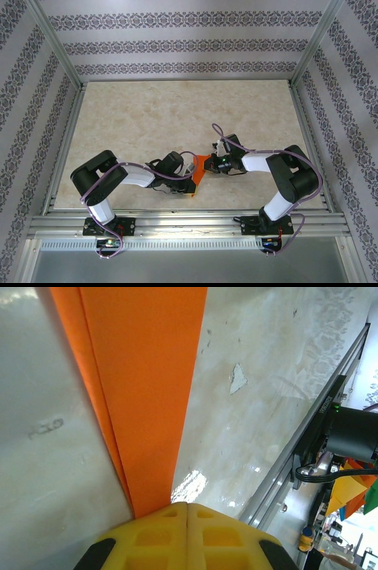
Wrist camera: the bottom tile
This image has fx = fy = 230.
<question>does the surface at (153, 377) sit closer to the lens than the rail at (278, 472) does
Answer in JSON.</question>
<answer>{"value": true}</answer>
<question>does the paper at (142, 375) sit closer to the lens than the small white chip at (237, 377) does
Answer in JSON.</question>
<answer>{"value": true}</answer>
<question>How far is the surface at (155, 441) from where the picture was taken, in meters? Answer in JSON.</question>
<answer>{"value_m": 0.073}</answer>
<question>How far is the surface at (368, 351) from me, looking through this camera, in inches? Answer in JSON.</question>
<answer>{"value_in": 19.4}</answer>
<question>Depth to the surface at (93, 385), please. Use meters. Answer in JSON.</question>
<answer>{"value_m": 0.052}</answer>
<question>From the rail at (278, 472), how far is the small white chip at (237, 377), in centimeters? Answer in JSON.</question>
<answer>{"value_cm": 14.4}</answer>
